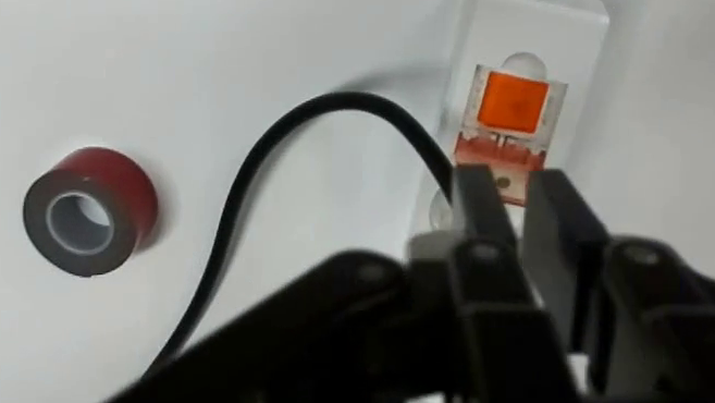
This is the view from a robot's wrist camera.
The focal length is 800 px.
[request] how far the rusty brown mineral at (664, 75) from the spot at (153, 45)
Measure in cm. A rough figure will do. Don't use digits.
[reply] not in this picture
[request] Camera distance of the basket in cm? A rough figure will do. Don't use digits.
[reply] no basket in view
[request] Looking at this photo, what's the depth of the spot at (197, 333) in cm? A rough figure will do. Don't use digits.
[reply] thirty-nine centimetres
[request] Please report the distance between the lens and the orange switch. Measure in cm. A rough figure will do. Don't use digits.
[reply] twenty-nine centimetres
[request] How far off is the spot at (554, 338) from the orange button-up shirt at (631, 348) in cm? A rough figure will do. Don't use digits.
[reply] no orange button-up shirt in view
